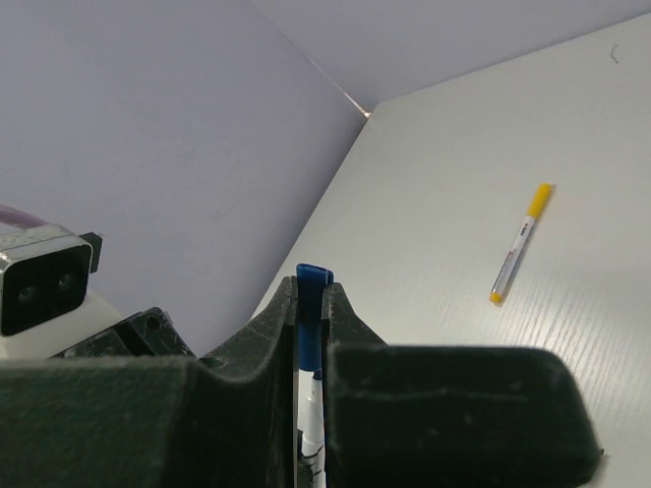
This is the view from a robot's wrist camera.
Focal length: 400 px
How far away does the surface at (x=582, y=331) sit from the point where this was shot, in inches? 12.8 inches
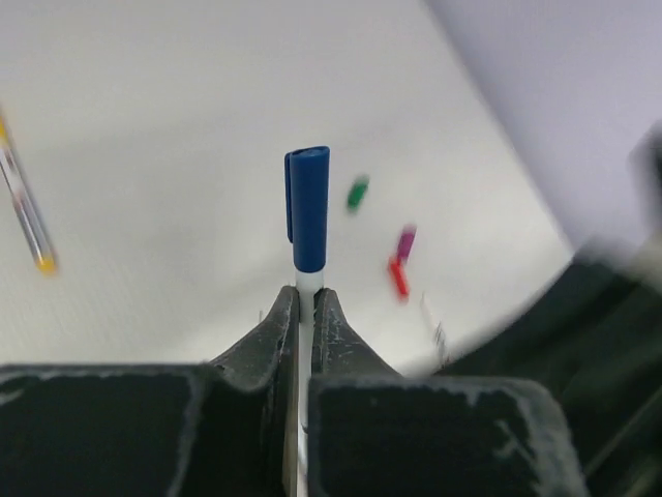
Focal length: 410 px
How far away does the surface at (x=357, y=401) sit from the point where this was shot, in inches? 1.3 inches
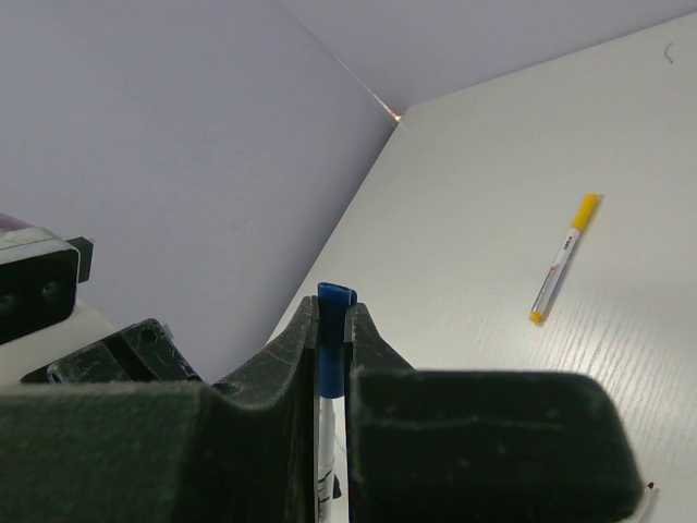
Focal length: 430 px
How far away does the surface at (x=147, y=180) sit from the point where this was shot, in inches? 26.9 inches
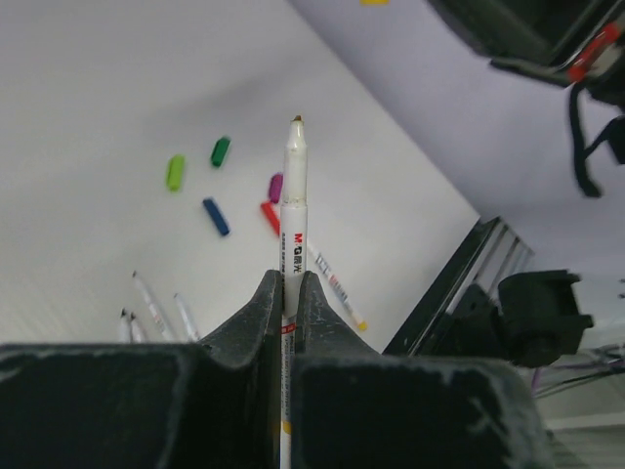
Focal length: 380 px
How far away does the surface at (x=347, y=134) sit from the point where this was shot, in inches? 22.8 inches
